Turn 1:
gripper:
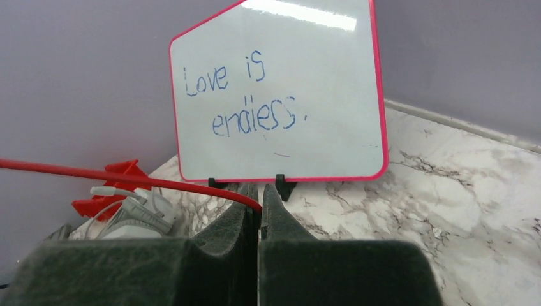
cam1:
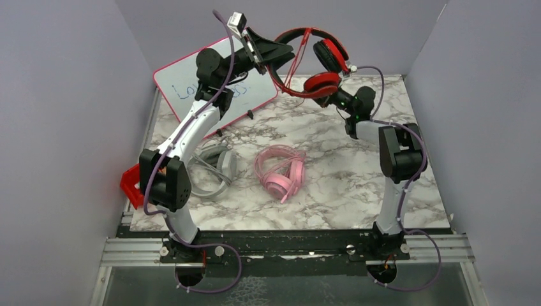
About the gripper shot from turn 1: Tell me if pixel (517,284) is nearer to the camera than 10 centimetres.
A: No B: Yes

A

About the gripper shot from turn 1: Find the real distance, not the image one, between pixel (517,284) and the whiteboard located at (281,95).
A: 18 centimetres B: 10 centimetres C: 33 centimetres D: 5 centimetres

C

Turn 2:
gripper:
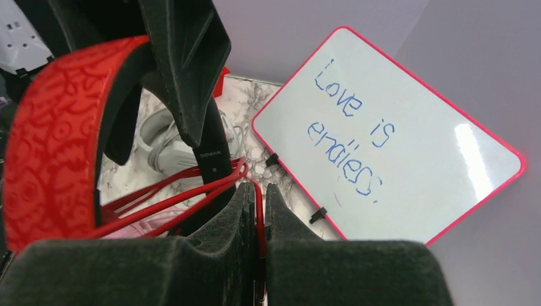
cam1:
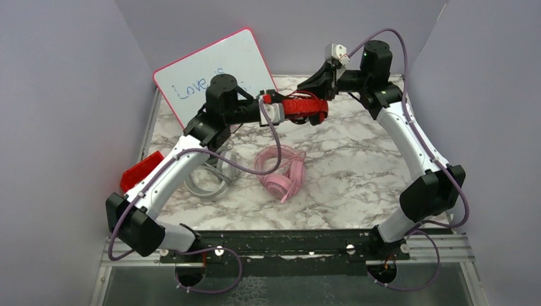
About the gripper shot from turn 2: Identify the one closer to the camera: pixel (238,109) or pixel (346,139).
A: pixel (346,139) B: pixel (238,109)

A

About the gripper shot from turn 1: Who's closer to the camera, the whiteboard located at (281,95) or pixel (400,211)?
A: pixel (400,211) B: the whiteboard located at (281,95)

A

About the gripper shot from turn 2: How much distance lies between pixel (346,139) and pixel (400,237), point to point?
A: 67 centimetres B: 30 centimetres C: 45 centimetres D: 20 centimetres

D

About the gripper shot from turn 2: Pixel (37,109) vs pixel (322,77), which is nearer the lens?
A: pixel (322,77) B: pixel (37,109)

B

